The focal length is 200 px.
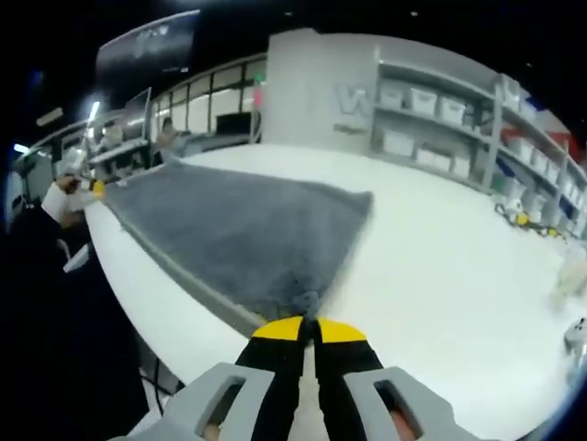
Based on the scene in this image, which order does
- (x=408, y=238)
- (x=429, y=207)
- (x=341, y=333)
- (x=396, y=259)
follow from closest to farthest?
(x=341, y=333)
(x=396, y=259)
(x=408, y=238)
(x=429, y=207)

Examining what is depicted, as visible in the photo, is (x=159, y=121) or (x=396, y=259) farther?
(x=159, y=121)

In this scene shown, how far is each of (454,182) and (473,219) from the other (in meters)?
0.626

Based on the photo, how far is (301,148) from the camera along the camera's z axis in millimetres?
1109

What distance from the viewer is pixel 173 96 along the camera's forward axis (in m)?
4.157

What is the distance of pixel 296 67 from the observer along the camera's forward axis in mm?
2293

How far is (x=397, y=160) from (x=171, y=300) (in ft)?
7.760

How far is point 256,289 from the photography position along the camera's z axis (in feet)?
0.500

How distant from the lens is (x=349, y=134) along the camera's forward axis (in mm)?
2516

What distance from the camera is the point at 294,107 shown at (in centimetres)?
260.6

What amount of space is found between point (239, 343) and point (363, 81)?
9.850 ft

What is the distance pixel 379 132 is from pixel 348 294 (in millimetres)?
2729

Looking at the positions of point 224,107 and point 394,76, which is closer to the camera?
point 394,76

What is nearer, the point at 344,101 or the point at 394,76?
the point at 394,76

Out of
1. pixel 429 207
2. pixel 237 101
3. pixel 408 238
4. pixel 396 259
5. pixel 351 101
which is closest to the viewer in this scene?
pixel 396 259

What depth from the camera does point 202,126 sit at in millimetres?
4185

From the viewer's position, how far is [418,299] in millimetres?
151

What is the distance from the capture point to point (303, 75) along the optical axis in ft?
7.667

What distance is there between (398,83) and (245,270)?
9.479 ft

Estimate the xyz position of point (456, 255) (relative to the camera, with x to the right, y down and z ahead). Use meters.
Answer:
(0.243, 0.049, 0.215)

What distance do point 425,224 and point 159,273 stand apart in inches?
16.00

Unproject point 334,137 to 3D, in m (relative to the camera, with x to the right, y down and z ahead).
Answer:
(0.579, -1.203, 2.619)

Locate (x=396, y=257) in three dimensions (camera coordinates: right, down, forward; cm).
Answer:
(12.6, 4.4, 21.4)
